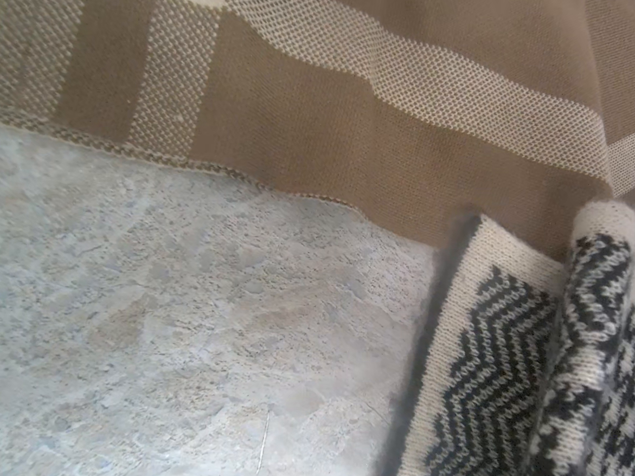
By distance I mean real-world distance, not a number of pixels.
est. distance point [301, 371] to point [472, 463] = 9.9 cm
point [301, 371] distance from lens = 15.4 cm
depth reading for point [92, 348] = 13.9 cm
